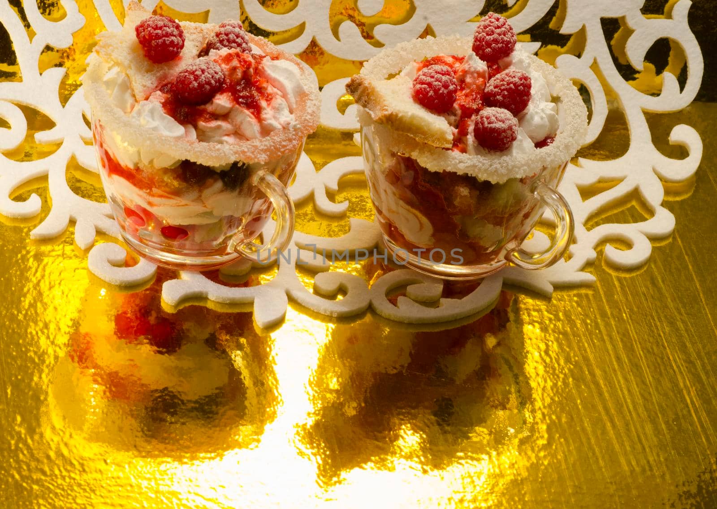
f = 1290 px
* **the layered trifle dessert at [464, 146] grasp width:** 0.086 m
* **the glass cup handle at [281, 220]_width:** 0.023 m
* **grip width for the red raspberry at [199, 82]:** 0.021 m
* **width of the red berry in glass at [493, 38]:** 0.019 m
